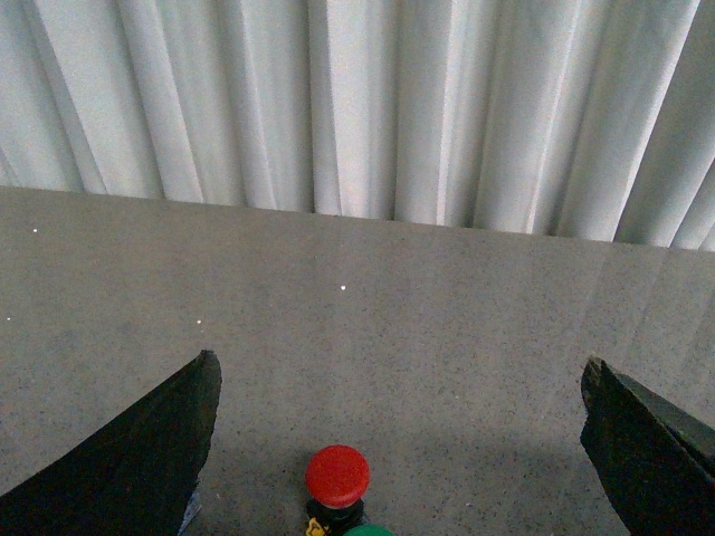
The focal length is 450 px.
> What's the distance to the white pleated curtain located at (x=358, y=101) from the camera position in cm?
61.6 cm
> I'm wondering how far the grey speckled table located at (x=447, y=324) is from the white pleated curtain located at (x=358, y=101). Measure in cm.
33.4 cm
> Is the red-capped button located at (x=337, y=475) further away from the camera than the grey speckled table located at (x=447, y=324)? Answer yes or no.
no
> In this picture, how far from the camera is the point at (x=422, y=240) in cm?
68.0 cm
